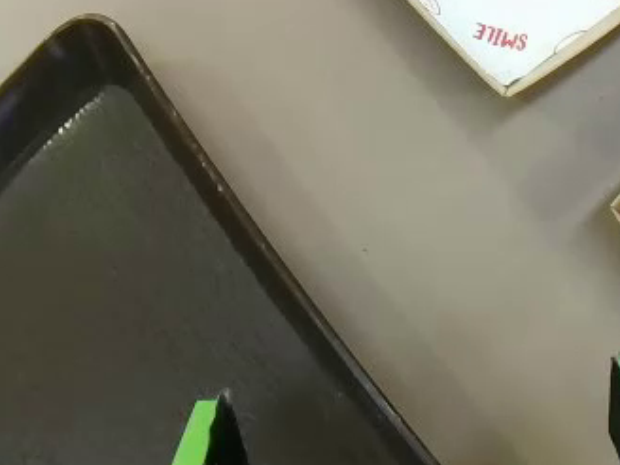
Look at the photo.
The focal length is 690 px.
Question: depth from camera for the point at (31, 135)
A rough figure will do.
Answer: The point at (31, 135) sits about 293mm away.

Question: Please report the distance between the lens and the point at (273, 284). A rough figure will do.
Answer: Roughly 255mm.

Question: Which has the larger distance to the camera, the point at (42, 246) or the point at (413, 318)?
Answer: My answer is the point at (42, 246).

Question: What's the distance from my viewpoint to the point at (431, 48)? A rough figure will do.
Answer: It's roughly 249mm from the lens.

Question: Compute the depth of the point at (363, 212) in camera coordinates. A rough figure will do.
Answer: 252mm.

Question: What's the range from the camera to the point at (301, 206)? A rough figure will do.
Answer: That's 259mm.

